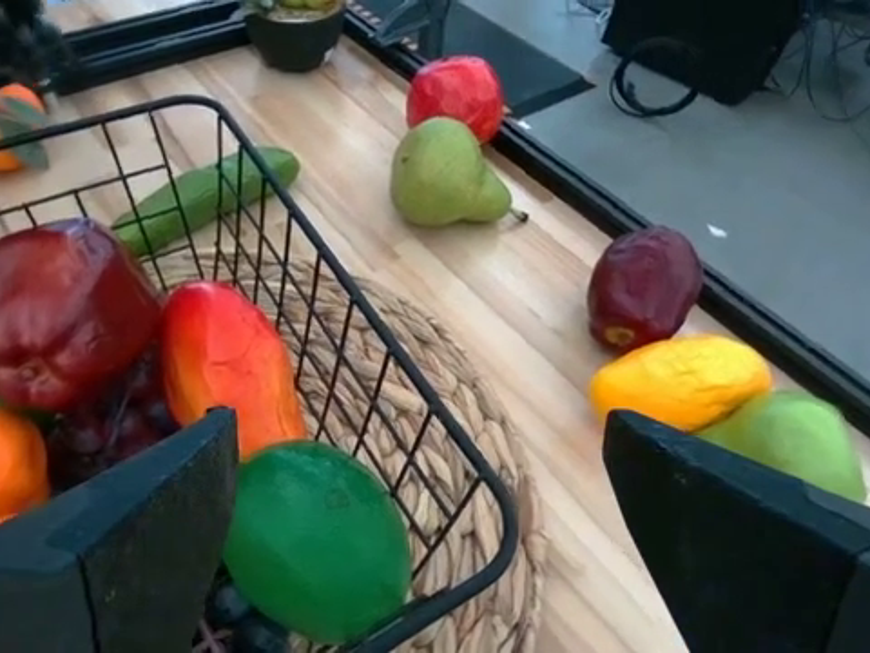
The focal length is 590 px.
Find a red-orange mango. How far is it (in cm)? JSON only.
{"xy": [222, 363], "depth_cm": 26.6}
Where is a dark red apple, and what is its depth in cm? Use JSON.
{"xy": [55, 312], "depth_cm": 23.5}
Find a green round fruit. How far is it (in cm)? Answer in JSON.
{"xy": [318, 534], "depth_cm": 21.0}
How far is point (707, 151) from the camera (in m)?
1.963
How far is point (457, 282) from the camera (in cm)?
42.9
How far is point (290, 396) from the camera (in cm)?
28.2
